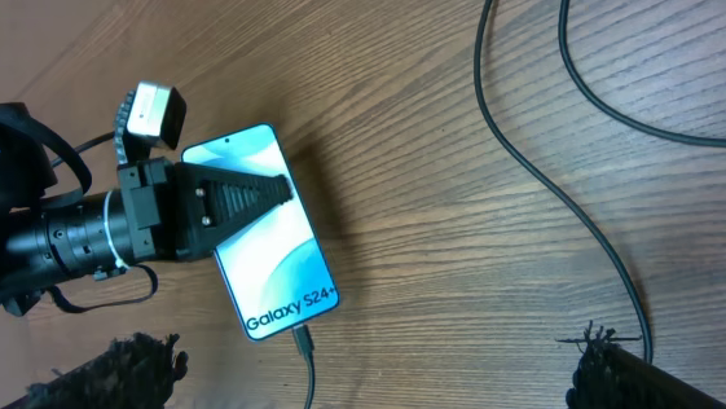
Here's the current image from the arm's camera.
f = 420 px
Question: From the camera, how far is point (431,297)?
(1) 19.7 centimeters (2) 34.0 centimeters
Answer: (2) 34.0 centimeters

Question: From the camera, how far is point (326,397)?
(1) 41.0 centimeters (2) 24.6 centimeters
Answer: (1) 41.0 centimeters

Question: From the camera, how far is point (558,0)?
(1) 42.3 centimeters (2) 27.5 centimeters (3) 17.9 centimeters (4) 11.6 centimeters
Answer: (2) 27.5 centimeters

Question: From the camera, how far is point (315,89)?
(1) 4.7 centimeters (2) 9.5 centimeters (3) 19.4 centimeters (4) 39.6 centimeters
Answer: (4) 39.6 centimeters

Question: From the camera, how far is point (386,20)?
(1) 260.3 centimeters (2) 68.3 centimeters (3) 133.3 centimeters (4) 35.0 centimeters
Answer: (4) 35.0 centimeters

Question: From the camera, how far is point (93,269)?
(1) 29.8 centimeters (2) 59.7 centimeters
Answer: (1) 29.8 centimeters

